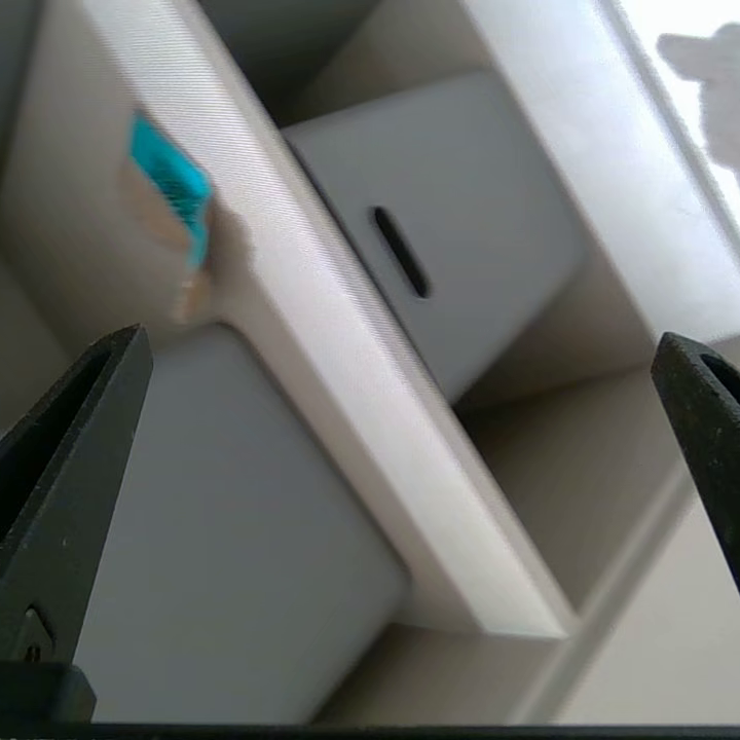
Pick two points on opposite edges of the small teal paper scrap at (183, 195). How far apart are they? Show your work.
Physical size: about 8.4 cm
Opposite edges: (142, 116), (208, 244)
Apparent size = sqrt((208 - 142)^2 + (244 - 116)^2) = 144 px
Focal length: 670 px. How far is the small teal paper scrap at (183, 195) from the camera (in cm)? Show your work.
Depth = focal length * physical size / apparent size = 670 * 8.4 / 144 = 39.1 cm
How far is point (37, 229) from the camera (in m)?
0.579
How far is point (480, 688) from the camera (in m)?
0.384
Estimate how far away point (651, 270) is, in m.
0.659
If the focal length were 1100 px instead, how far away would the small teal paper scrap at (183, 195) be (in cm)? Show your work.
Depth = focal length * physical size / apparent size = 1100 * 8.4 / 144 = 64.2 cm
